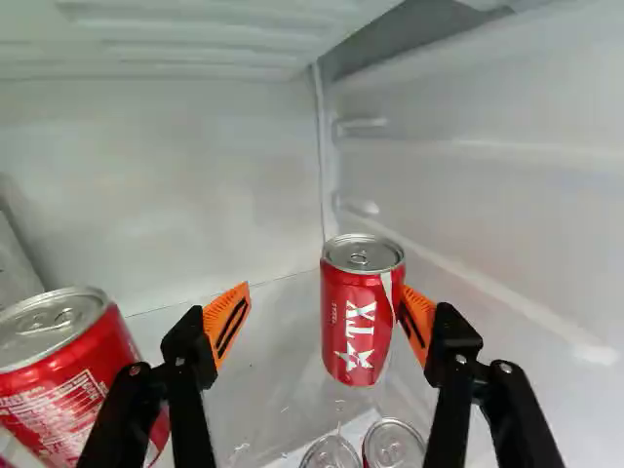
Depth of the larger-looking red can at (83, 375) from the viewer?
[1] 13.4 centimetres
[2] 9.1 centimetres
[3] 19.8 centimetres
2
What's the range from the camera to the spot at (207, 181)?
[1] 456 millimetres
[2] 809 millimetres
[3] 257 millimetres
3
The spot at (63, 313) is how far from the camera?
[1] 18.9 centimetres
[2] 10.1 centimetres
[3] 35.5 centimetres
2
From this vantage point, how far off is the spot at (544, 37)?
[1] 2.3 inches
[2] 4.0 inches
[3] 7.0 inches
2
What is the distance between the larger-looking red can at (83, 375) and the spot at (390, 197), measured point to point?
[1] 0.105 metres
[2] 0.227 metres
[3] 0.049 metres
2
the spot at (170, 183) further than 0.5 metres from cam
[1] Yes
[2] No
2
